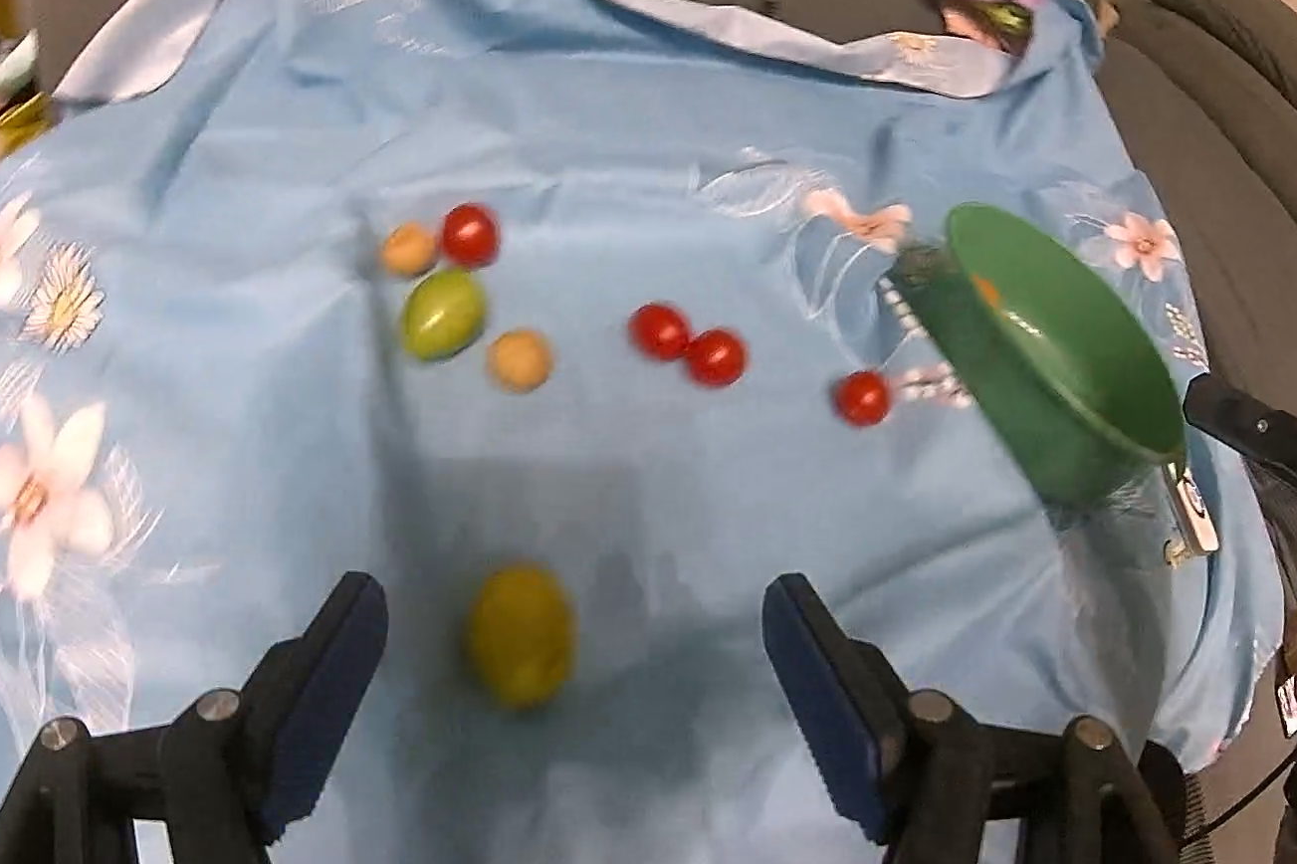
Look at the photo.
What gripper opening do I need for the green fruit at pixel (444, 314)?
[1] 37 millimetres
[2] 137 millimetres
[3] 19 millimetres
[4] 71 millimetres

1

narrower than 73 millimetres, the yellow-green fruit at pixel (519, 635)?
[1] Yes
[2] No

1

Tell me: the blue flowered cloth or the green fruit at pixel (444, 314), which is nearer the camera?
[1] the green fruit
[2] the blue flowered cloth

1

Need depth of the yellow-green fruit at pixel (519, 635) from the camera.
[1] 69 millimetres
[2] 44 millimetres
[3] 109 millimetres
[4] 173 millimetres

4

